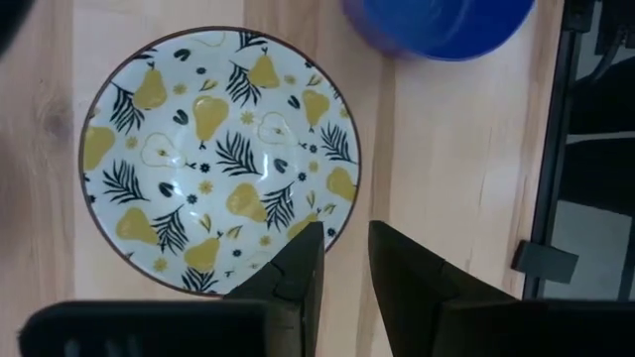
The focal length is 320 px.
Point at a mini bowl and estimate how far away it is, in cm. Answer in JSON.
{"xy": [214, 158], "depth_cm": 19.0}
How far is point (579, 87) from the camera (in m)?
0.251
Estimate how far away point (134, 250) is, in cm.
14.4
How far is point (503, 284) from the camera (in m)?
0.257
